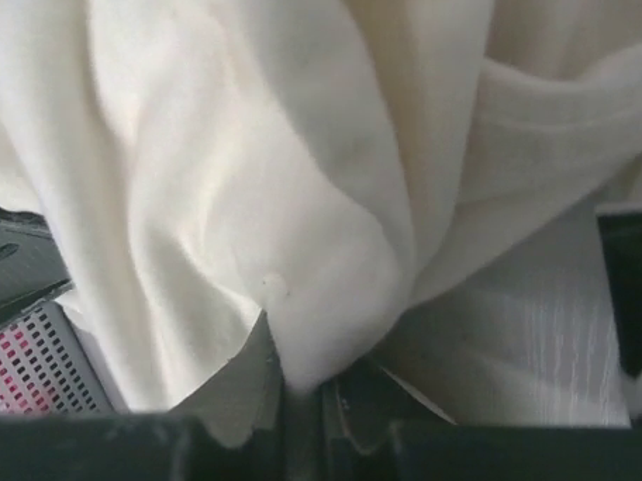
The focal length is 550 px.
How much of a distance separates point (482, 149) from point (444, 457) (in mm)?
65

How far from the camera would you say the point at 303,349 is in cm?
10.0

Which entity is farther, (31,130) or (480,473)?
(31,130)

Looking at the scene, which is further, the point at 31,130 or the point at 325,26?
the point at 31,130

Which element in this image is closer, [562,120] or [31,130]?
[562,120]

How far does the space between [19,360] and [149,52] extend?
473 millimetres

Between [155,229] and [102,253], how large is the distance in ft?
0.103

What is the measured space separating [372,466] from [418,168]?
0.061m

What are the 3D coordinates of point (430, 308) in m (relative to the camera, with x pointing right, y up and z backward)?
(0.022, -0.014, -0.113)

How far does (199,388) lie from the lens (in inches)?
3.47

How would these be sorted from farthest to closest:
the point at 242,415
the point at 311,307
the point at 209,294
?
the point at 209,294, the point at 311,307, the point at 242,415

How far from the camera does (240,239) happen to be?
0.117 meters

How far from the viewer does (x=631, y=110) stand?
76 mm

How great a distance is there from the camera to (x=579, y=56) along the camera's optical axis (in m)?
0.081

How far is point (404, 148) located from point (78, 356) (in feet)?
1.810

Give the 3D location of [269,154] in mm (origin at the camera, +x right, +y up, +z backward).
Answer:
(-10, 17, -108)

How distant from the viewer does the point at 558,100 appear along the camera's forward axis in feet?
0.257

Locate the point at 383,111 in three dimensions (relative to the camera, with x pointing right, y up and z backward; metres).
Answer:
(0.010, 0.021, -0.091)

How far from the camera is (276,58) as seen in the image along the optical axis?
0.094 metres

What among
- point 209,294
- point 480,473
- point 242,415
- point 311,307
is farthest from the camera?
point 209,294

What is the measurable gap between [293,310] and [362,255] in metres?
0.018

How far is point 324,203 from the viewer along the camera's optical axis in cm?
9.9

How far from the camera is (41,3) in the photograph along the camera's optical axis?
0.475 ft
